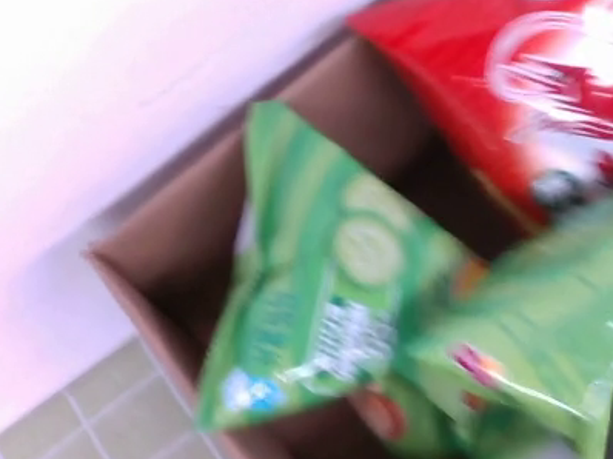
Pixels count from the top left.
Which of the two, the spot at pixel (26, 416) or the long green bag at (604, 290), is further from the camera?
spot at pixel (26, 416)
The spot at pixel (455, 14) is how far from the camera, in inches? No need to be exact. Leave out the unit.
15
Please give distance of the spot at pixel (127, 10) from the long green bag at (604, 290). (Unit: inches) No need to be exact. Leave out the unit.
8
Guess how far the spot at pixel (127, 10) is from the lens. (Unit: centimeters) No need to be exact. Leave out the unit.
33
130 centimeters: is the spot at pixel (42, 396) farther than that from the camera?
no
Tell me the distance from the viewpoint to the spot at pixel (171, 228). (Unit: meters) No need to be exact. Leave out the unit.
0.41
